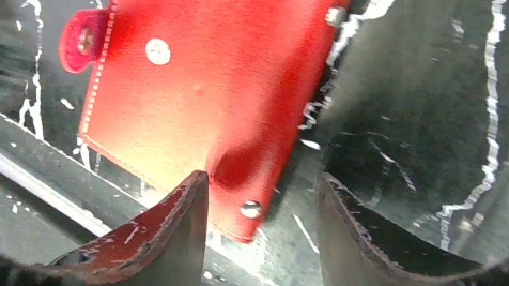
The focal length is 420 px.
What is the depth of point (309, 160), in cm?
15.4
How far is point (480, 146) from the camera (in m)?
0.128
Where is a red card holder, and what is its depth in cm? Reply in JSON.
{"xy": [210, 45], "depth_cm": 13.9}
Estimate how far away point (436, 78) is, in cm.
12.9
